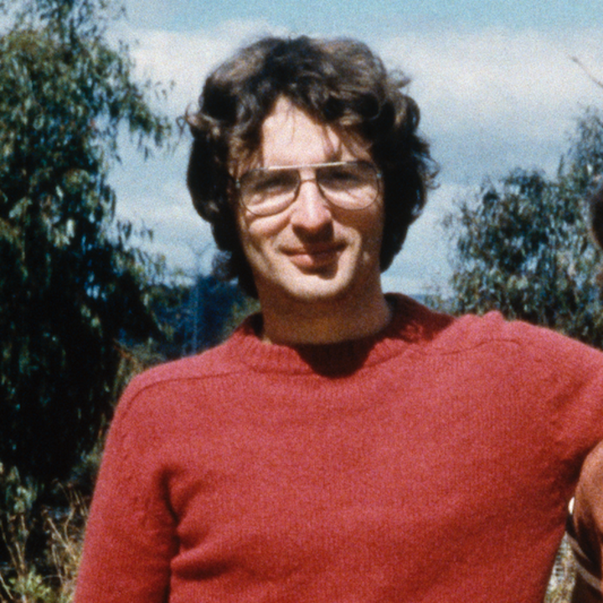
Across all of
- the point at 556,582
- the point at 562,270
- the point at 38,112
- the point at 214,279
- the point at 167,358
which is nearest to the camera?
the point at 214,279

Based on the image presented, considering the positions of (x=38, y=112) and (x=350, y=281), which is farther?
(x=38, y=112)

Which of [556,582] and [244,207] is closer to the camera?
[244,207]

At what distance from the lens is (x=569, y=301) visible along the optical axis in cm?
1004

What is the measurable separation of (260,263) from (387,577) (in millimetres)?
532

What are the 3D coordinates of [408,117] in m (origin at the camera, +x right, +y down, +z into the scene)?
(0.19, -0.32, 1.86)

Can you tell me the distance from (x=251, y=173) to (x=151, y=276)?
531cm

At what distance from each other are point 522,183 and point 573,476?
9.59 meters

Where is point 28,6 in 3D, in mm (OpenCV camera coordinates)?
(-1739, -1877, 6711)

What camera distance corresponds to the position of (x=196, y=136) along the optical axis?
1.89 meters

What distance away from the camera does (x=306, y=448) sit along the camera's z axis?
1.60 metres

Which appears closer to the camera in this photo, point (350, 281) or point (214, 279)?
point (350, 281)

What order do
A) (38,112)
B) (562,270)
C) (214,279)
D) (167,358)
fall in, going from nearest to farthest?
(214,279) < (38,112) < (167,358) < (562,270)

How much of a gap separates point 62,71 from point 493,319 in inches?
207

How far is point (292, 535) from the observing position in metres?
1.55

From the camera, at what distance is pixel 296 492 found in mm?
1573

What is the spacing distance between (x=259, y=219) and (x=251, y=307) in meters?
5.57

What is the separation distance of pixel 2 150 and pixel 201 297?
210cm

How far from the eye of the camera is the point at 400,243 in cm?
192

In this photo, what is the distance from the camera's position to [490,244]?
10.7 m

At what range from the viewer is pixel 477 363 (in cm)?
163

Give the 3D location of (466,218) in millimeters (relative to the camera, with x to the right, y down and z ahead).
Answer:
(1702, -862, 10914)

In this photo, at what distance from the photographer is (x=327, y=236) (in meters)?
1.61
